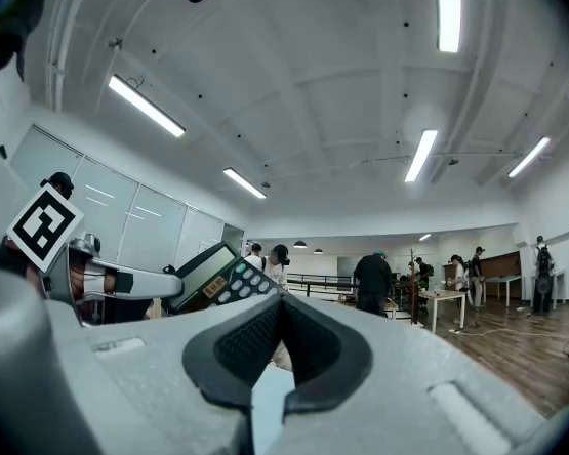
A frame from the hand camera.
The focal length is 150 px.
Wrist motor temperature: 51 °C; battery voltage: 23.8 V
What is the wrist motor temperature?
The wrist motor temperature is 51 °C.
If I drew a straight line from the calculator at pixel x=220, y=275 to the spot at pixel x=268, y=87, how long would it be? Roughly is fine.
approximately 9 feet
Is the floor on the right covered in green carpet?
No, the floor on the right is brown and looks like wood.
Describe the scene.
A gripper's dark fingers are in the foreground, and a calculator is held by another gripper with a black-and-white square marker on the left. Behind them is a large room with white walls, long ceiling lights and a brown wood-look floor. Several people are standing around the room, some near tables.
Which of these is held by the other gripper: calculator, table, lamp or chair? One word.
Calculator
